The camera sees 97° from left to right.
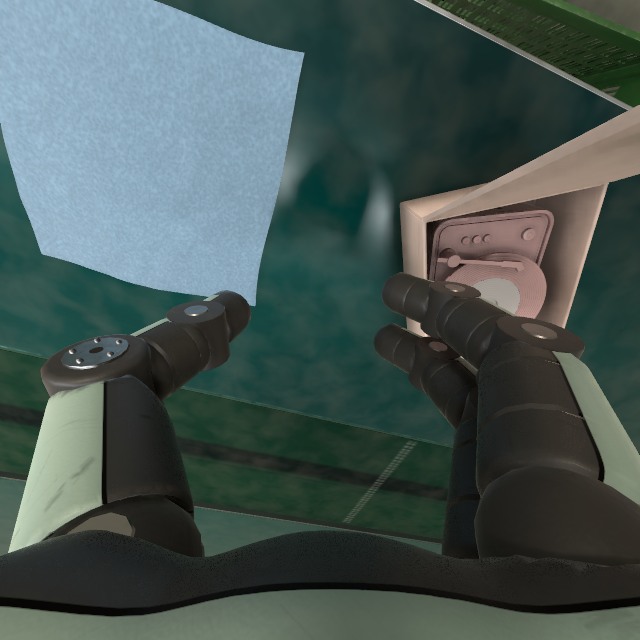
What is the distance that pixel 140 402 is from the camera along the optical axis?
0.238 feet

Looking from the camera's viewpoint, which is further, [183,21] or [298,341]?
[298,341]

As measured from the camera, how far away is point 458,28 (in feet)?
0.584

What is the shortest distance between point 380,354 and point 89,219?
10.58 inches

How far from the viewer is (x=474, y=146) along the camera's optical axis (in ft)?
0.696

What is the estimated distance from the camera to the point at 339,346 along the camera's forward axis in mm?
314

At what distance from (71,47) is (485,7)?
763 mm

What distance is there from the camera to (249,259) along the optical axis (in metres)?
0.259

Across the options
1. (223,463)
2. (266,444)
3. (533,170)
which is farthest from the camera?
(223,463)

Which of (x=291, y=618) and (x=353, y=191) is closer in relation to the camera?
(x=291, y=618)

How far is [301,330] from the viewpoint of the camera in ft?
0.993

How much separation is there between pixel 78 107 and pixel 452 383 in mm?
300

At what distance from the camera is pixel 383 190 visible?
0.228 metres

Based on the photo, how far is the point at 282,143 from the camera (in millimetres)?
210

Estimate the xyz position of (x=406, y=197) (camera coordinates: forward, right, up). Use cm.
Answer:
(23.1, 7.2, 10.2)

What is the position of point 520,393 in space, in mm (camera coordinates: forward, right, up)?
(61, 44, -16)

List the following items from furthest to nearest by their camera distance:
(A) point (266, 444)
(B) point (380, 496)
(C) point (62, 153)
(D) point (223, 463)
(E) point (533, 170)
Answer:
(B) point (380, 496) > (D) point (223, 463) > (A) point (266, 444) > (C) point (62, 153) > (E) point (533, 170)

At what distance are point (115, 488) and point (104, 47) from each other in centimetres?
26.8

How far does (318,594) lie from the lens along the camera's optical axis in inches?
0.96

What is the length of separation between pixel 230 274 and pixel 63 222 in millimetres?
145

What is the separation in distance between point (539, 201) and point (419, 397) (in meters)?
0.241

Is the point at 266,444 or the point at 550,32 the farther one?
the point at 550,32

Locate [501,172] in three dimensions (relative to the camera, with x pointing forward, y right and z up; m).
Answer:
(0.221, 0.144, 0.117)
